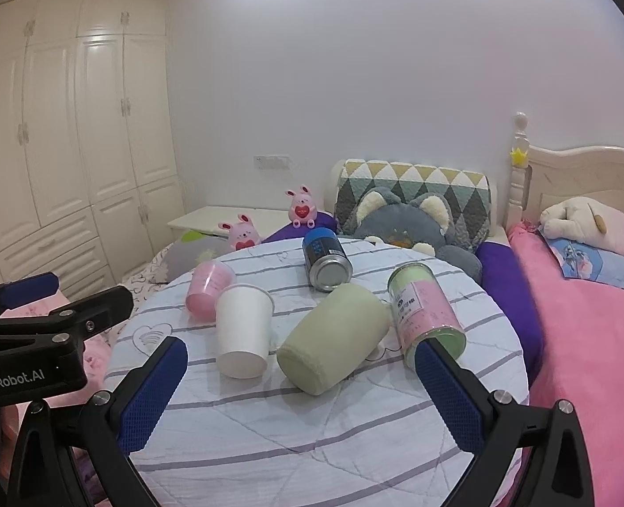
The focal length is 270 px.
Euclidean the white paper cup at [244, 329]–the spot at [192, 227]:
55.9 inches.
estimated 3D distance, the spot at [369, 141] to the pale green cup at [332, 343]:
46.4 inches.
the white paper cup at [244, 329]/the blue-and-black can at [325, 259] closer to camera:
The white paper cup.
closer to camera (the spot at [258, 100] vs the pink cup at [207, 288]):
The pink cup at [207, 288].
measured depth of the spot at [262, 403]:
9.1 inches.
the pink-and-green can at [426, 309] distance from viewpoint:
10.0 inches.
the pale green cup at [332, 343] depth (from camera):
9.1 inches.
